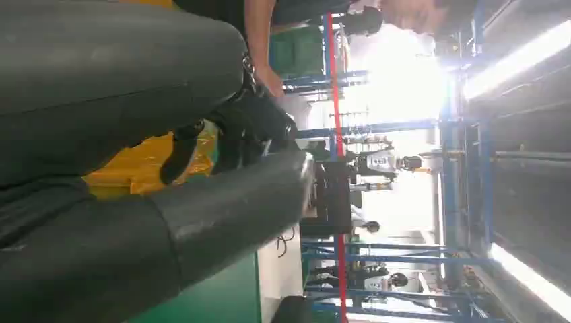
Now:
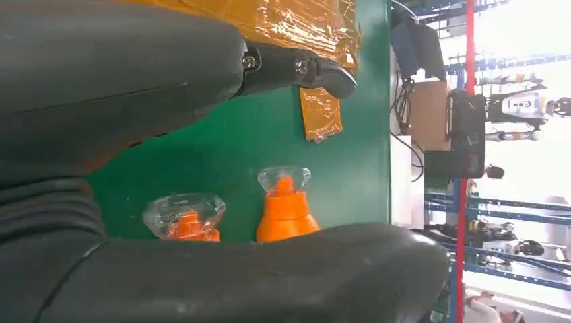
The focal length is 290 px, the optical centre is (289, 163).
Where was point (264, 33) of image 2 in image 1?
hidden
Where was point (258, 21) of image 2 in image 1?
hidden
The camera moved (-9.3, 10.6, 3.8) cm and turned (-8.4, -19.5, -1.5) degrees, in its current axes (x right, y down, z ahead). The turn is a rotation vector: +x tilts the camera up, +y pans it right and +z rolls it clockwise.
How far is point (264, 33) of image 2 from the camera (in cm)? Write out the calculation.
Match in image 1: hidden, so can't triangulate
Depth by eye ≈ 35.9 cm
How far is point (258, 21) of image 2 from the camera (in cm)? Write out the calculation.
Match in image 1: hidden, so can't triangulate
Depth by eye ≈ 35.1 cm
